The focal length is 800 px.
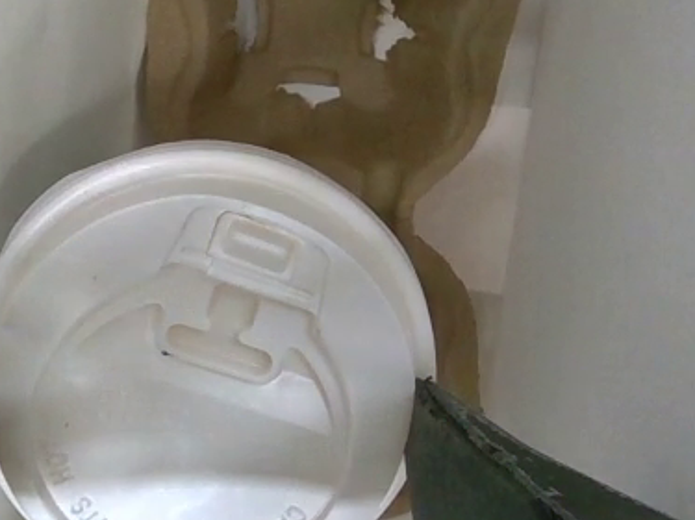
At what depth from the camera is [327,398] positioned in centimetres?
14.0

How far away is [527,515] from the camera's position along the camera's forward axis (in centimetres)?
9.4

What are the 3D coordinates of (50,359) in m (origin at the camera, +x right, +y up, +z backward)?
(-0.051, -0.017, -0.132)

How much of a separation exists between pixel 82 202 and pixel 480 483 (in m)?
0.07

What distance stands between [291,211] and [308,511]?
0.181ft

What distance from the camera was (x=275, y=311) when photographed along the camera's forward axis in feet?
0.45

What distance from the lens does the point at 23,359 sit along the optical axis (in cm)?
13.1

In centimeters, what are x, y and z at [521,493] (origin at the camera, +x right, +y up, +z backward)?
(2.0, -2.7, -9.6)

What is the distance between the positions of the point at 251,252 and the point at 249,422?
0.102ft

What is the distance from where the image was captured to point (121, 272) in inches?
5.13

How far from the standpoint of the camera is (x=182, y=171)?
0.428 feet

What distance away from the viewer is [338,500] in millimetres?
144

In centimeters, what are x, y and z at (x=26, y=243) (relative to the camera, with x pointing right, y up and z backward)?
(-5.4, 0.3, -12.8)

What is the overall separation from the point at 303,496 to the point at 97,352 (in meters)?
0.04

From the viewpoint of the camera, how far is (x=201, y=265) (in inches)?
5.22

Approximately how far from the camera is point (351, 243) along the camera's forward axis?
0.444ft

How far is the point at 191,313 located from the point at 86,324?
18mm

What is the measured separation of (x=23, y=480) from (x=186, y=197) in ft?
0.20
